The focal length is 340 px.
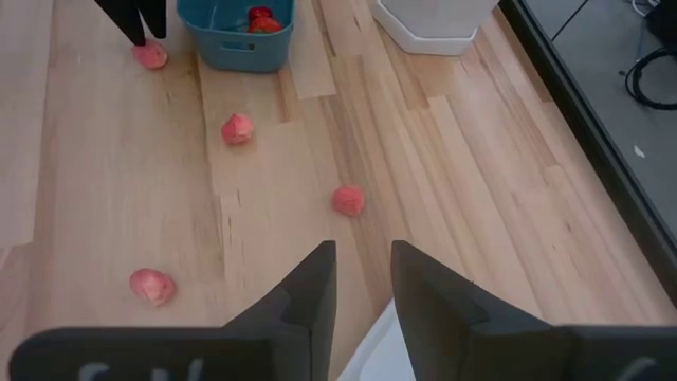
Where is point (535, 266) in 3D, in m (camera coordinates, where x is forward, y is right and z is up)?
(0.311, 0.182, -0.067)

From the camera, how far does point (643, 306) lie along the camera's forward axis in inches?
12.17

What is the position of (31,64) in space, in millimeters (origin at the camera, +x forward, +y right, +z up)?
(329, -294, 125)

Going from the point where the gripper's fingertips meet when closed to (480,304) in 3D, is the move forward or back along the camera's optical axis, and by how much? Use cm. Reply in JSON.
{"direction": "back", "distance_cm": 4.3}

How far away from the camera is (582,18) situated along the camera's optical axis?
5.962ft

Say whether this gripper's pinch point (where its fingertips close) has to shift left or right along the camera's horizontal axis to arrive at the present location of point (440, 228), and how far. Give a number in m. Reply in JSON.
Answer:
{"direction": "right", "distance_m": 0.085}

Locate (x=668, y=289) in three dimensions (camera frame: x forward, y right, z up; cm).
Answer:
(31.6, 30.8, -8.9)

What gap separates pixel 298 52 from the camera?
0.377m

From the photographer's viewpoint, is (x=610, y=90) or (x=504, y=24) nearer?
(x=504, y=24)

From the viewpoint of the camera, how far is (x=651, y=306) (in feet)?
1.017

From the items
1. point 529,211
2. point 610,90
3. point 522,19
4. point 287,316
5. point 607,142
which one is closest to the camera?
point 287,316

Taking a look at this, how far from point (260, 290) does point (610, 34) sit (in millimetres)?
2324

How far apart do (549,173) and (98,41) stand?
1.588 ft

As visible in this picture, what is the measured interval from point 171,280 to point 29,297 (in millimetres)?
100

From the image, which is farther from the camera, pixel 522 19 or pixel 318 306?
pixel 522 19

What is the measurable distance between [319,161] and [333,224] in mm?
64

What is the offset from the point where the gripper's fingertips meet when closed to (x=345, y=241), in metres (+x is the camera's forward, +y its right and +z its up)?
(0.188, -0.002, -0.024)

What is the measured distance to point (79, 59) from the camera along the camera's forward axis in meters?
0.338

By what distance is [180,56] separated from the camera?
0.355m

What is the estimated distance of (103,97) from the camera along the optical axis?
32.4cm

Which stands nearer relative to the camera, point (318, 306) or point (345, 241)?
point (318, 306)

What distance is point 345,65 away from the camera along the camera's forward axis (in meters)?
0.377

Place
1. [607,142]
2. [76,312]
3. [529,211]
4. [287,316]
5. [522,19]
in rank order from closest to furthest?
[287,316] < [76,312] < [529,211] < [607,142] < [522,19]

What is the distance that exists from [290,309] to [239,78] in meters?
0.333

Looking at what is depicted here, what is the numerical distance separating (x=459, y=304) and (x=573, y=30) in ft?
7.431

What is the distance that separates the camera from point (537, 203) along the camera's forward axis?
1.109 feet

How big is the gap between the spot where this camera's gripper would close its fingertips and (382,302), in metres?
0.187
